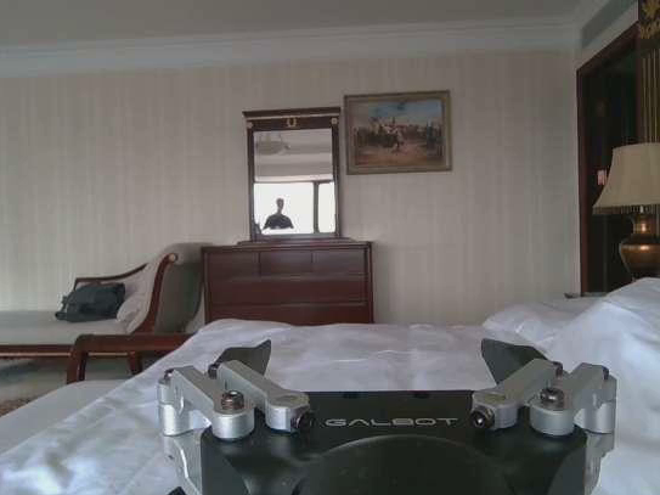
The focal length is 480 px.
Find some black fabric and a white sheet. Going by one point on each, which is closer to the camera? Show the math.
Black fabric: at (96, 301), depth: about 321.9 cm
White sheet: at (96, 467), depth: about 65.1 cm
Comparison: 65.1 < 321.9
Answer: white sheet
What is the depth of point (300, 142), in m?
3.621
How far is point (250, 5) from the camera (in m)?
3.182
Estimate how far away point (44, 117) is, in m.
3.769
